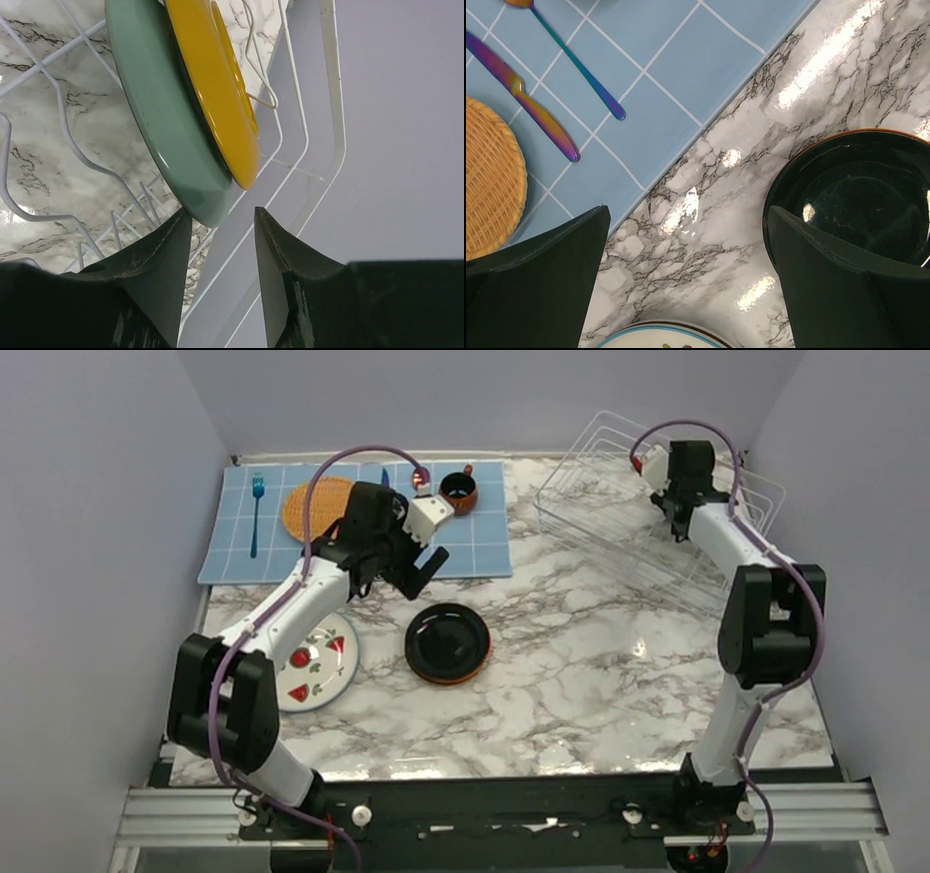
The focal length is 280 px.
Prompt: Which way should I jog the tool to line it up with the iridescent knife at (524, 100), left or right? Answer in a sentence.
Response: The side of the gripper that the iridescent knife at (524, 100) is on is the left.

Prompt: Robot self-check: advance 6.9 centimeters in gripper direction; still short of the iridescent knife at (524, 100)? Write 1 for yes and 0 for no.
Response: 1

